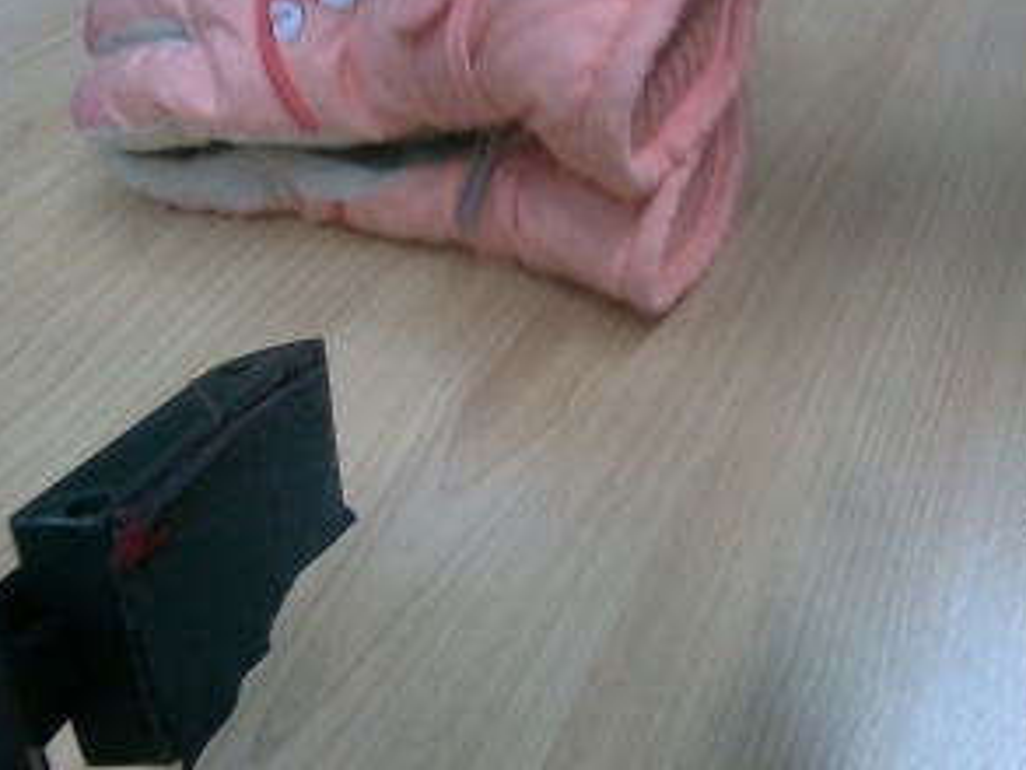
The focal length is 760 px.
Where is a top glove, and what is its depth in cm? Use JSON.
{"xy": [278, 36], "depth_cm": 18.3}
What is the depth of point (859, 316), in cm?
20.7
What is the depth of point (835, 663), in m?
0.148
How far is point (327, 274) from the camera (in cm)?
22.0
